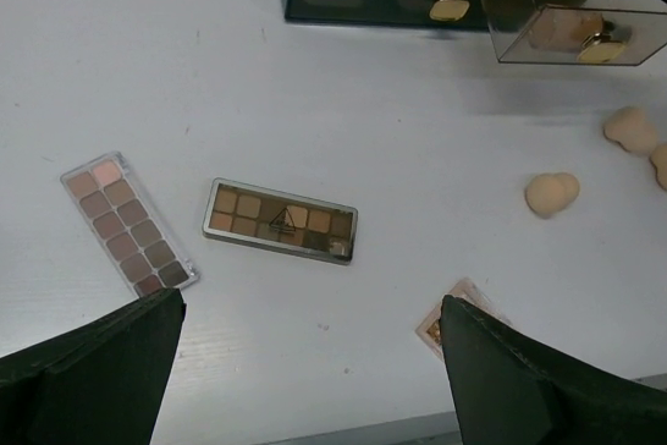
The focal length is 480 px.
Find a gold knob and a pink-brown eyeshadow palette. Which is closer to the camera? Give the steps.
Gold knob: pixel (451, 7), depth ≈ 48.4 cm
Pink-brown eyeshadow palette: pixel (114, 203), depth ≈ 38.9 cm
Depths: 38.9 < 48.4
Closer: pink-brown eyeshadow palette
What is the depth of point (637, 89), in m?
0.57
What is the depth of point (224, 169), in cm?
42.4
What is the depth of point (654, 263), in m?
0.50
